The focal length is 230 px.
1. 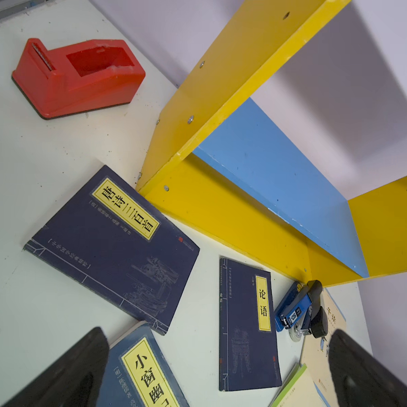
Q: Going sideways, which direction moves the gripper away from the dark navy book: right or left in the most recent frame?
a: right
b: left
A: a
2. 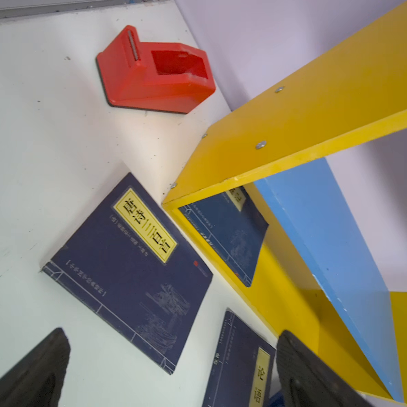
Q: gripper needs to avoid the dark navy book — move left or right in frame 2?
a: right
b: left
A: a
